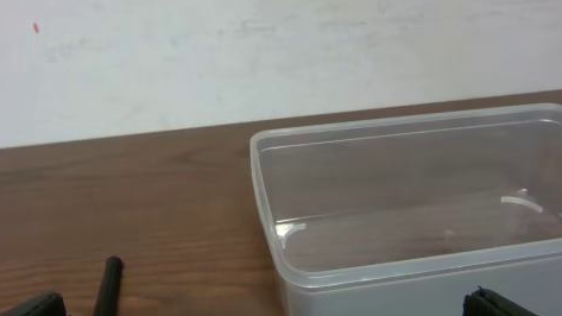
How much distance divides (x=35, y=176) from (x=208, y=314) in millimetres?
345

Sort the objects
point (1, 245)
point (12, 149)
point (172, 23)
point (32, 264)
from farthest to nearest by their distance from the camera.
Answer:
point (12, 149) → point (172, 23) → point (1, 245) → point (32, 264)

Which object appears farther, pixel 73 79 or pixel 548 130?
pixel 73 79

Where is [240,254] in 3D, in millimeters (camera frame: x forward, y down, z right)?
(355, 90, -38)

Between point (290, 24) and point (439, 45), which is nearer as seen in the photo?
point (290, 24)

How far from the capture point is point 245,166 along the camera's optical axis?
0.499 meters

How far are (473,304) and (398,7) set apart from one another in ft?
1.810

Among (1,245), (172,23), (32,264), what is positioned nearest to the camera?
(32,264)

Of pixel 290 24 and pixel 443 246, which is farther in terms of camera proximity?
pixel 290 24

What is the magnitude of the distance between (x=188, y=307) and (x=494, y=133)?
0.326 m

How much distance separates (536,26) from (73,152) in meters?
0.728

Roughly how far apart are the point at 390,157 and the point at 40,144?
51.5cm

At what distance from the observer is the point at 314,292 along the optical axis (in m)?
0.202

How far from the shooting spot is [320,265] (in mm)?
337

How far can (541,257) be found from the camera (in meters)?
0.214

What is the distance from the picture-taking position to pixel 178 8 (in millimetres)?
517

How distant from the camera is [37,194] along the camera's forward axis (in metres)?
0.457

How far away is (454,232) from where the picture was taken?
372 mm

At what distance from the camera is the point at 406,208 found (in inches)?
16.00

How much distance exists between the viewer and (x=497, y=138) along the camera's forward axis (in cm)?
38.2

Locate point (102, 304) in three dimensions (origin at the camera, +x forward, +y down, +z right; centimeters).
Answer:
(29.3, 11.5, -13.9)

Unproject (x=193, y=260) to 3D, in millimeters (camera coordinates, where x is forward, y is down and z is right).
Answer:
(350, 94, -81)

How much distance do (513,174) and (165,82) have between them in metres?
0.458
